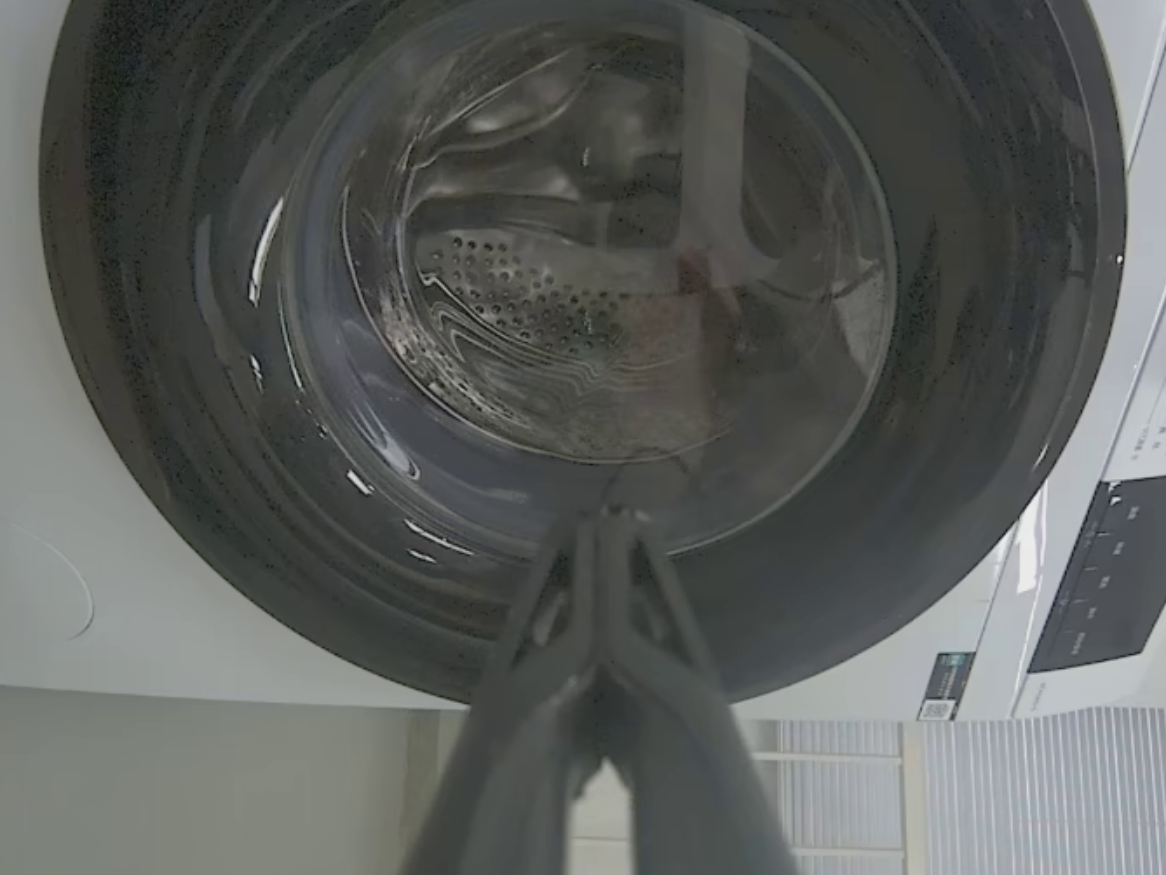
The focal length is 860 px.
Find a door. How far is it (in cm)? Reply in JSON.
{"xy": [171, 314], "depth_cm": 42.8}
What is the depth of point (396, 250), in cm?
49.0
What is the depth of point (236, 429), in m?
0.460
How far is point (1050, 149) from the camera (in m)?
0.361
